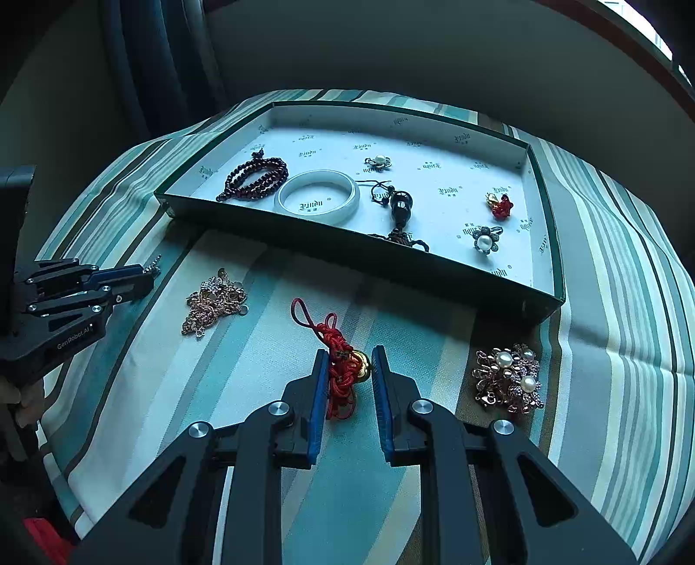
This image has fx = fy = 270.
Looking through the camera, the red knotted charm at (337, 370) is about 11.8 cm away.
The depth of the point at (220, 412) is 12.5 cm.
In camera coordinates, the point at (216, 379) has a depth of 13.5 cm.
